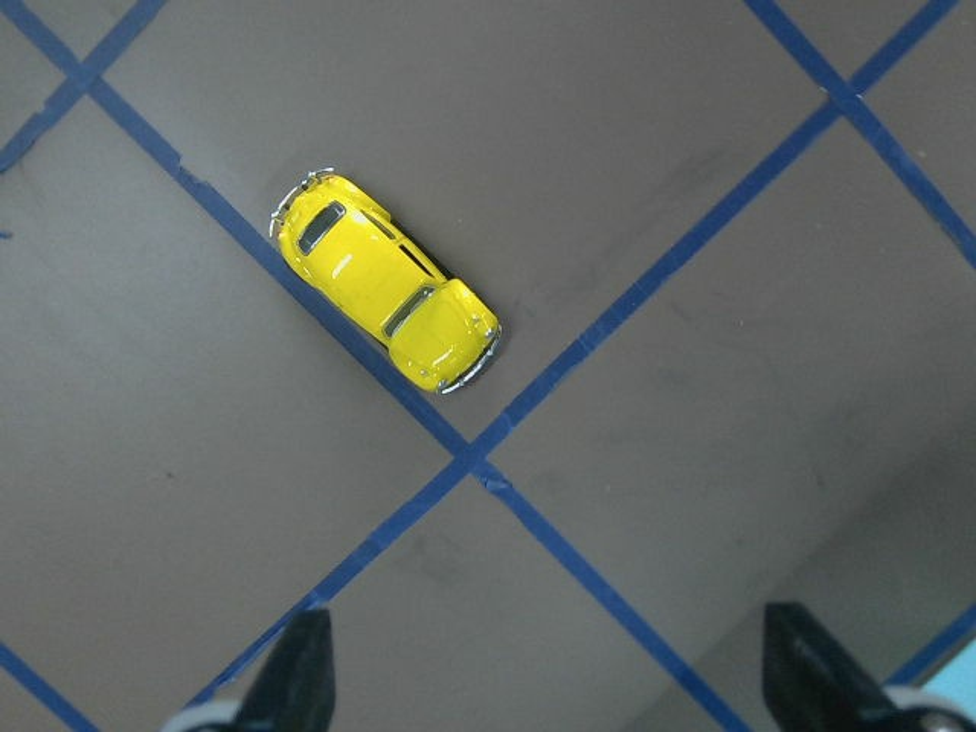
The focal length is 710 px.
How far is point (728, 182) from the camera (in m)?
0.325
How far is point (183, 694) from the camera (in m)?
0.359
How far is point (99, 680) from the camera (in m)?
0.357
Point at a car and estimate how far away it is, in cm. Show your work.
Location: (333, 235)
Endpoints: (350, 318), (418, 246)
Apparent size = sqrt((418 - 350)^2 + (318 - 246)^2) = 99 px
True size ≈ 4.3 cm
Depth = focal length * true size / apparent size = 710 * 4.3 / 99 = 30.8 cm
